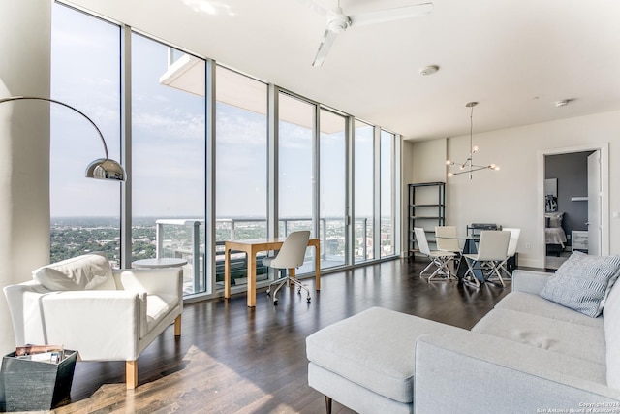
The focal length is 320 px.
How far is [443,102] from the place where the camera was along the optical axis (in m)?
5.24

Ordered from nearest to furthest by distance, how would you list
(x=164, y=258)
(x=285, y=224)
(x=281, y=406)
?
(x=281, y=406)
(x=164, y=258)
(x=285, y=224)

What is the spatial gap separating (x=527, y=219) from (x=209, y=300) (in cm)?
643

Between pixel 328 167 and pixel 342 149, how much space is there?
1.83 ft

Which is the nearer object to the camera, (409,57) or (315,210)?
(409,57)

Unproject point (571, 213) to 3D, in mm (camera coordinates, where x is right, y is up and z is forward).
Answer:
(6953, -181, 8398)

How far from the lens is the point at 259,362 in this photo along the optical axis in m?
2.34

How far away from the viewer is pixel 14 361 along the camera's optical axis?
1.75m

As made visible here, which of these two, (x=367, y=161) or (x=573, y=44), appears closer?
(x=573, y=44)

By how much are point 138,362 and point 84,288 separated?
2.19ft

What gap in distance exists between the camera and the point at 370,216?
22.6ft

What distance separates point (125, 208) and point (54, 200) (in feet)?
1.90

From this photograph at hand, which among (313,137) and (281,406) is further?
(313,137)

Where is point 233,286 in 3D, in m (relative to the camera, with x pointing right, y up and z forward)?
(-1.04, -1.09, 4.32)

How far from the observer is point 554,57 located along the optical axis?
12.1ft

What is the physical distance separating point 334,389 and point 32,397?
168 centimetres

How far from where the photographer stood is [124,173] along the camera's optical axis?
2.38m

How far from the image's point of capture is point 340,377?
157 centimetres

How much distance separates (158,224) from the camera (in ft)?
12.0

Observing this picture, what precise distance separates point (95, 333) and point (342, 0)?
318 centimetres

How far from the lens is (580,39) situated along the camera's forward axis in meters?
3.29

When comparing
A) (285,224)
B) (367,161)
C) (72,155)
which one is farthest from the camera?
(367,161)

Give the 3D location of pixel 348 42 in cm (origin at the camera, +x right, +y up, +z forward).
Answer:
(41, 177, 339)
